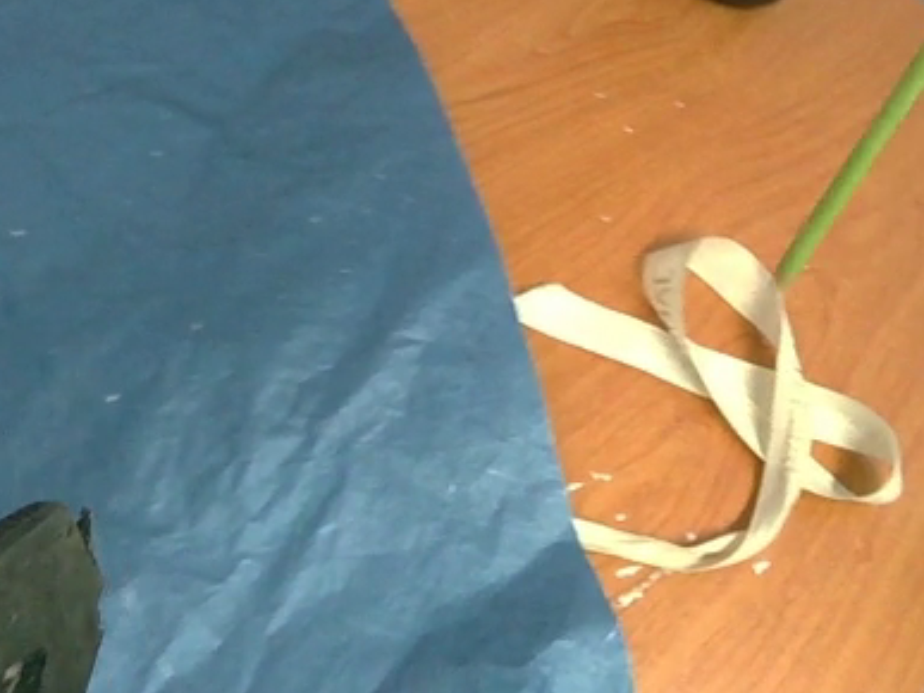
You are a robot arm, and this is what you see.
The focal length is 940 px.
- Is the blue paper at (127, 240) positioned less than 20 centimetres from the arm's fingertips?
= no
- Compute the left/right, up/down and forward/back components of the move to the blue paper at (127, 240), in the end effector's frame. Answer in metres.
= 0.143 left, 0.074 down and 0.224 forward
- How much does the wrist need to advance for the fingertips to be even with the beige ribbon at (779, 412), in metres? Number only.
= 0.253
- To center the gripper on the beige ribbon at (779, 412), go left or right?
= right
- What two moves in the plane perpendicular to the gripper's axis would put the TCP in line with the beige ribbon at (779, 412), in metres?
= 0.105 right and 0.168 down
